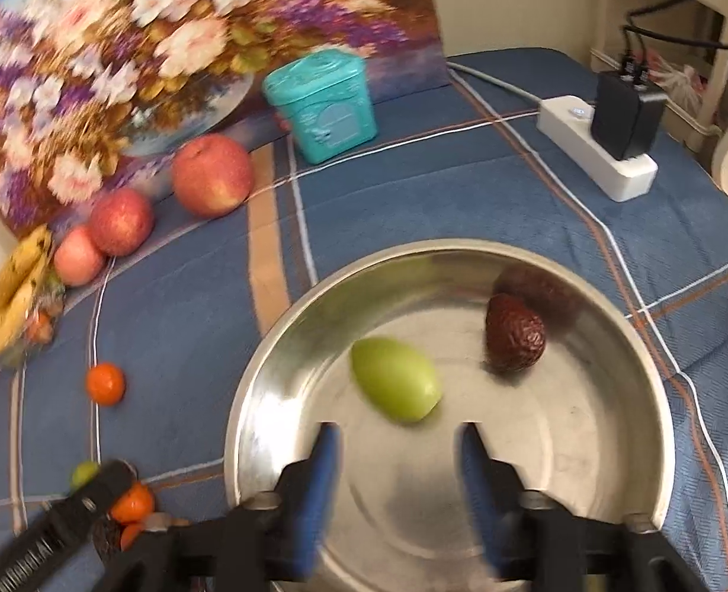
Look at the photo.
Question: Would the white power strip at pixel (593,152) be farther from the viewpoint than the green fruit at pixel (394,380)?
Answer: yes

Question: How much extra depth does point (597,181) have over the steel bowl at pixel (634,454)? A rough figure will do.
Answer: 4 inches

Question: Judging from the image, how far is the green fruit at pixel (394,380) from point (653,201)? A rough figure will do.
Answer: 10 inches

Question: Report the depth value at point (420,254). A rough figure will do.
Answer: 8 inches

Question: Which has more distance from the camera: the teal tin at pixel (323,105) or the dark wrinkled fruit at pixel (516,342)?
Answer: the teal tin

Question: Distance between the teal tin at pixel (323,105) and the steel bowl at pixel (634,454) please
A rough figure will do.
Answer: 12 inches

